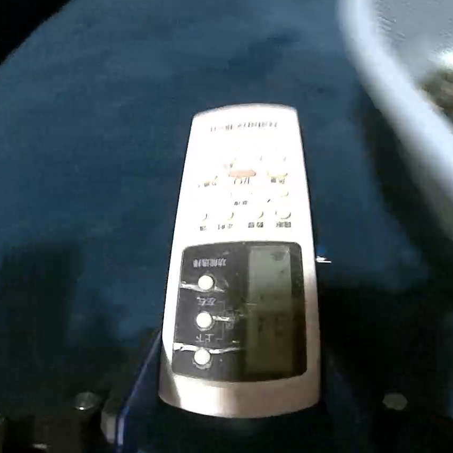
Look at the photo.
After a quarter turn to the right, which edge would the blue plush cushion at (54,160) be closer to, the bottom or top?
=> top
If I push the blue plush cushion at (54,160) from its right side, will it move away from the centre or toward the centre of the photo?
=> away from the centre
